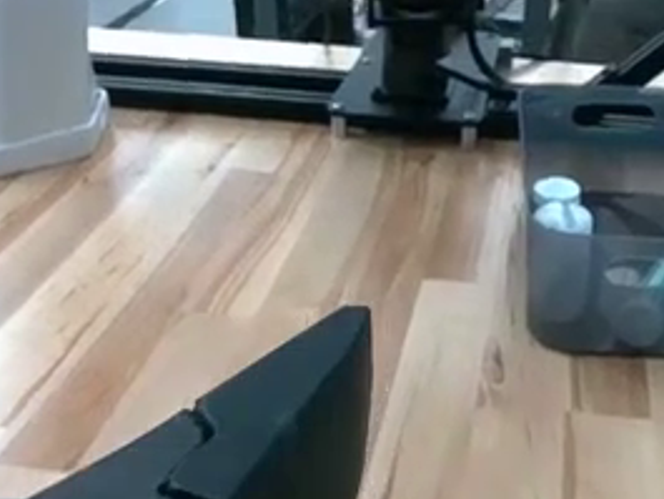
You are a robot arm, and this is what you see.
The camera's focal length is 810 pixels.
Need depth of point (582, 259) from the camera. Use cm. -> 40 cm.
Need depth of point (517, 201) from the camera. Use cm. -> 58 cm.
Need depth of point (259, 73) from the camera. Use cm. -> 76 cm.
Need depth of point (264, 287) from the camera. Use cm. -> 51 cm.
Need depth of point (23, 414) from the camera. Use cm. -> 44 cm.
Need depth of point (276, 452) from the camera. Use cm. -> 7 cm.
